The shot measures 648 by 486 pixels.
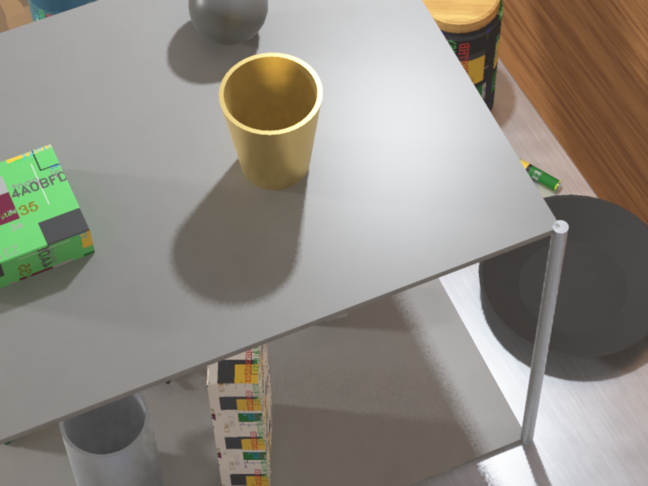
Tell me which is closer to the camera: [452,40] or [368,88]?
[368,88]

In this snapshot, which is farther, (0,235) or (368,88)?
(368,88)

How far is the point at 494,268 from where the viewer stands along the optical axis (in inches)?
60.81

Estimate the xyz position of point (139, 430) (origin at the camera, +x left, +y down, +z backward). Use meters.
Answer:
(0.145, 0.147, -1.428)

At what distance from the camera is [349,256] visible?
3.952ft

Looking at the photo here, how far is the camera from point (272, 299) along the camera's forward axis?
118.7 centimetres

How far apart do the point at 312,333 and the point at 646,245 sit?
0.296 m

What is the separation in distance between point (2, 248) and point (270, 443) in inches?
13.87

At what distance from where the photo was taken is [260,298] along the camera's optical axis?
1.188 m

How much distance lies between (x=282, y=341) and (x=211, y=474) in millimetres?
134

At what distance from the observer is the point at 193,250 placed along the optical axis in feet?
3.967

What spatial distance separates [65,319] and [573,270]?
53.6cm

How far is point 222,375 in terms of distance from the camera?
4.246 feet

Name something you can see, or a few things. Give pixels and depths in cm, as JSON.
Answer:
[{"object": "box", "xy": [242, 417], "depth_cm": 133.1}, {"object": "mug", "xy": [110, 437], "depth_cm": 144.9}]

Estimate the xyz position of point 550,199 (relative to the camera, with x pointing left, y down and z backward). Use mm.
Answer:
(-196, -38, -1574)

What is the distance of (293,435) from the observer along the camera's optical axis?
147.3 cm

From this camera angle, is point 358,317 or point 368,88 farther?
point 358,317

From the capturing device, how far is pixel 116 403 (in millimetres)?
1403
